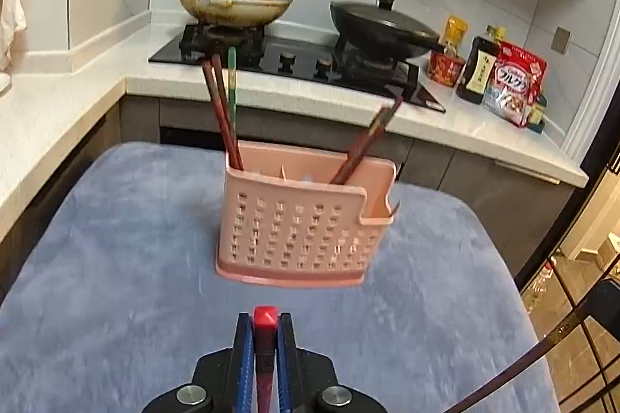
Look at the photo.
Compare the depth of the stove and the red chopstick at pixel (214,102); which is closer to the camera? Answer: the red chopstick
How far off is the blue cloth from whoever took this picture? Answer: 355 mm
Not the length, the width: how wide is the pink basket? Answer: 178 mm
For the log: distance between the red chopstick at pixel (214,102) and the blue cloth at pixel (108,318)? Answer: 245 mm
